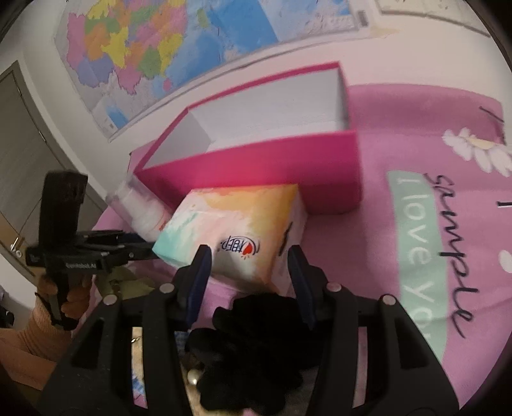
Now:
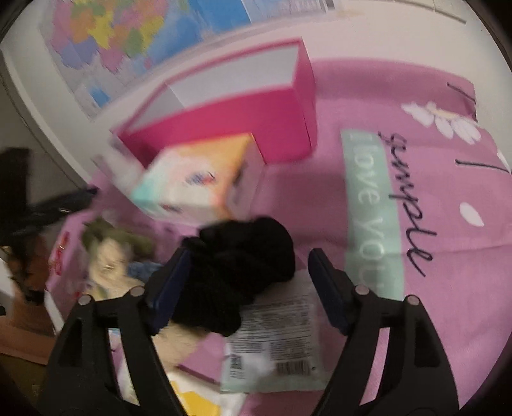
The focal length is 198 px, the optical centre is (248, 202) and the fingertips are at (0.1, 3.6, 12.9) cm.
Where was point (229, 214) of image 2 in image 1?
[273, 289]
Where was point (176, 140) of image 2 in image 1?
[204, 182]
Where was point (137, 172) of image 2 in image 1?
[158, 216]
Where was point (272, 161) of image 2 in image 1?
[316, 212]
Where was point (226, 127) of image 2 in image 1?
[265, 174]
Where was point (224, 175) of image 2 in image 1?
[267, 243]
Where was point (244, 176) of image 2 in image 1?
[289, 238]
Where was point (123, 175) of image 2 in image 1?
[141, 217]
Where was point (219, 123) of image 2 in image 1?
[257, 169]
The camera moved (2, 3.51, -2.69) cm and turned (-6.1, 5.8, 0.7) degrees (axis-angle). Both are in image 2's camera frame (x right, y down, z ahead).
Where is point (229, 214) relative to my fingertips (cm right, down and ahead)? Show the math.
In image 1: (273, 289)
Lens distortion: too large to triangulate
Depth ≈ 15.8 cm
Right of the camera = (x − centre x) × depth / focal length = (229 − 248) × 15.8 / 198 = -1.5 cm
Down from the camera = (y − centre y) × depth / focal length = (214 − 202) × 15.8 / 198 = 1.0 cm
Offset = (right, down, depth) − fingertips = (-1.5, 1.0, 15.8) − (0.1, 3.6, 12.9) = (-1.6, -2.6, 2.9) cm
Between the fingers? no
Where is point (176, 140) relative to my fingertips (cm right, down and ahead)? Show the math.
In image 1: (204, 182)
Lens distortion: too large to triangulate
Depth ≈ 22.4 cm
Right of the camera ≈ -8.9 cm
Down from the camera ≈ -7.7 cm
Offset = (right, down, depth) − fingertips = (-8.9, -7.7, 22.4) − (0.1, 3.6, 12.9) = (-9.0, -11.3, 9.5) cm
Between the fingers? no
